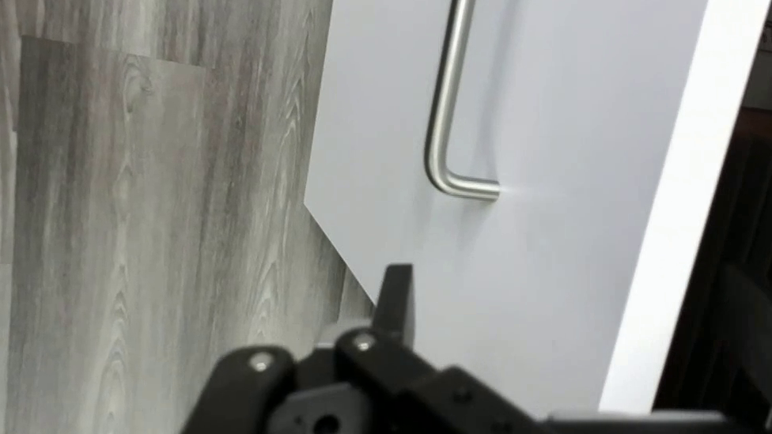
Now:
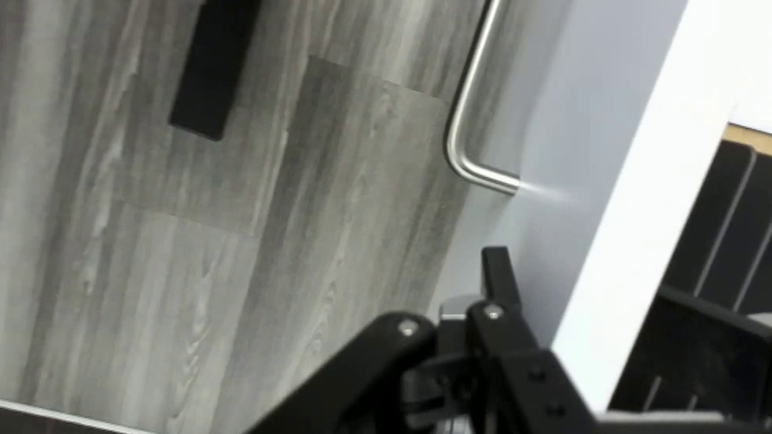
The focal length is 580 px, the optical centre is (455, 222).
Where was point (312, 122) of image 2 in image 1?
[47, 115]
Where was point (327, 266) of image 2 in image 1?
[107, 277]
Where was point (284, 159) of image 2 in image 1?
[19, 163]
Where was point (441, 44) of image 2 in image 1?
[189, 6]
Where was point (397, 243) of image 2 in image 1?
[188, 235]
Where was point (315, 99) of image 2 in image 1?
[44, 86]
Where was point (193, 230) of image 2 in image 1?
out of view
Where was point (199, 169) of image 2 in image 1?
out of view
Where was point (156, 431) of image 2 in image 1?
out of view
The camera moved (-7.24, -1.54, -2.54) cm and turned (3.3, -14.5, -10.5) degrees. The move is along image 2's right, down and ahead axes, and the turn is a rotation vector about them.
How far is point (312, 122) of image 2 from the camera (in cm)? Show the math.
In image 1: (47, 115)
Lens distortion: small
With the camera's turn undone = (47, 115) rotated by (-3.3, 14.5, 10.5) degrees = (258, 110)
Disparity in x = 258 − 312 = -54 px
Pixels from centre = 258 − 455 = -197 px
Depth = (focal length × move right − pixels from centre × move ahead) ÷ disparity = (580 × (-7.24) − (-197) × (-2.54)) ÷ (-54) = (-4199.2 − 500.38) ÷ (-54) = -4699.58 ÷ (-54) = 87.0 cm
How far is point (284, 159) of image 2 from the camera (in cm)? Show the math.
In image 1: (19, 163)
Lens distortion: small
With the camera's turn undone = (19, 163) rotated by (-3.3, 14.5, 10.5) degrees = (229, 147)
Disparity in x = 229 − 284 = -55 px
Pixels from centre = 229 − 455 = -226 px
Depth = (focal length × move right − pixels from centre × move ahead) ÷ disparity = (580 × (-7.24) − (-226) × (-2.54)) ÷ (-55) = (-4199.2 − 574.04) ÷ (-55) = -4773.24 ÷ (-55) = 86.8 cm
